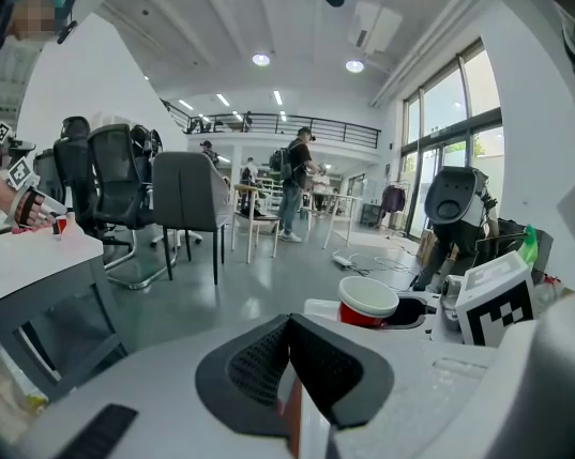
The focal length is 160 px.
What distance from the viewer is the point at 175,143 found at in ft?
11.12

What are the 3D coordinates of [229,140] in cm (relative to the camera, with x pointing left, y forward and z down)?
(200.2, 503.6, -308.0)

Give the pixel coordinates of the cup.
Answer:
(366, 303)

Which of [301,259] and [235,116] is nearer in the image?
[301,259]

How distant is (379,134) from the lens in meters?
4.74

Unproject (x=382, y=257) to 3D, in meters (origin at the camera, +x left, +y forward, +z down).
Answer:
(-1.354, 2.085, 0.396)

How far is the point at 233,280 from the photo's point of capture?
1124 millimetres

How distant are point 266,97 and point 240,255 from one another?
6361 mm

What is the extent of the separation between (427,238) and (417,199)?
1.84 metres

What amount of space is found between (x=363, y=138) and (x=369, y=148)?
1.447 feet

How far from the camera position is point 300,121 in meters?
4.99

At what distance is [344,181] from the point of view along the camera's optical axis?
619.1 cm

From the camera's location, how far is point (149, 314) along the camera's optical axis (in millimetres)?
641

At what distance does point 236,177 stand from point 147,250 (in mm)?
4553

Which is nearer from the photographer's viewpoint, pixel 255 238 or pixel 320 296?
pixel 320 296

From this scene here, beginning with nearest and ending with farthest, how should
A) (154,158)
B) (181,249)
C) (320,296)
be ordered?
(154,158) < (320,296) < (181,249)

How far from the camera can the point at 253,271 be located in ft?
4.29

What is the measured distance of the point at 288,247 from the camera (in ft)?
6.59
